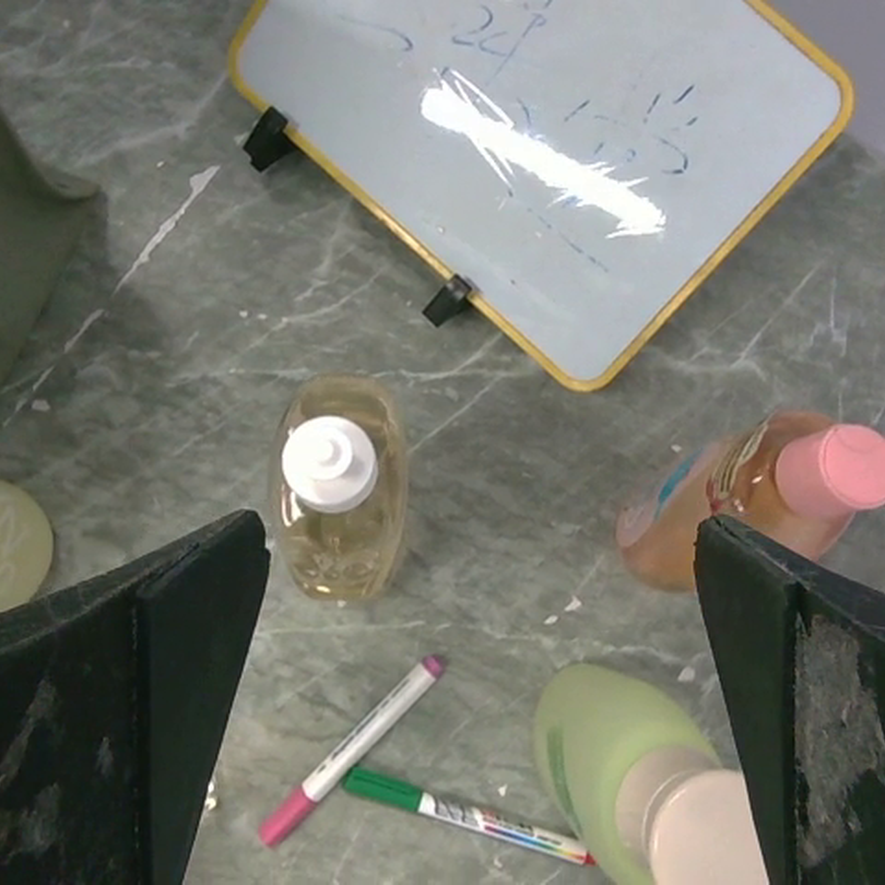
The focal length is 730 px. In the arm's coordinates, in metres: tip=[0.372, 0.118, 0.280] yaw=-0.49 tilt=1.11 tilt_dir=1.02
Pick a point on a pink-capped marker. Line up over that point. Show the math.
Pink-capped marker: at (377, 723)
Going straight down, the gripper lands at: (443, 573)
Gap right in the image ≈ -0.034 m
Gap up in the image ≈ -0.079 m
Image right, in the arm's axes = (cos(yaw), sin(yaw)) = (cos(-0.49), sin(-0.49)) = (0.882, -0.471)
Image up, in the arm's axes = (-sin(yaw), cos(yaw)) = (0.471, 0.882)
Move = gap right · image right + gap up · image up = -0.034 · (0.882, -0.471) + (-0.079) · (0.471, 0.882) = (-0.067, -0.054) m
Target = tip + move = (0.372, 0.118) + (-0.067, -0.054) = (0.305, 0.064) m
Length of the move = √((-0.067)² + (-0.054)²) = 0.086 m
Lined up before moving (within 0.02 m)? 0.086 ≥ 0.02, so no
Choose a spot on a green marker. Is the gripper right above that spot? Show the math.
Green marker: at (360, 782)
Going straight down, the gripper lands at: (443, 573)
Gap right in the image ≈ -0.041 m
Gap up in the image ≈ -0.108 m
Image right, in the arm's axes = (cos(yaw), sin(yaw)) = (cos(-0.49), sin(-0.49)) = (0.882, -0.471)
Image up, in the arm's axes = (-sin(yaw), cos(yaw)) = (0.471, 0.882)
Move = gap right · image right + gap up · image up = -0.041 · (0.882, -0.471) + (-0.108) · (0.471, 0.882) = (-0.087, -0.076) m
Target = tip + move = (0.372, 0.118) + (-0.087, -0.076) = (0.285, 0.042) m
Length of the move = √((-0.087)² + (-0.076)²) = 0.116 m
Lined up (within 0.02 m)? 0.116 ≥ 0.02, so no
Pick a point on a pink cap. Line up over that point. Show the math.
Pink cap: at (836, 471)
Going straight down, the gripper lands at: (443, 573)
Gap right in the image ≈ 0.121 m
Gap up in the image ≈ 0.025 m
Image right, in the arm's axes = (cos(yaw), sin(yaw)) = (cos(-0.49), sin(-0.49)) = (0.882, -0.471)
Image up, in the arm's axes = (-sin(yaw), cos(yaw)) = (0.471, 0.882)
Move = gap right · image right + gap up · image up = 0.121 · (0.882, -0.471) + 0.025 · (0.471, 0.882) = (0.118, -0.035) m
Target = tip + move = (0.372, 0.118) + (0.118, -0.035) = (0.490, 0.083) m
Length of the move = √(0.118² + (-0.035)²) = 0.123 m
Lined up before moving (within 0.02 m)? 0.123 ≥ 0.02, so no
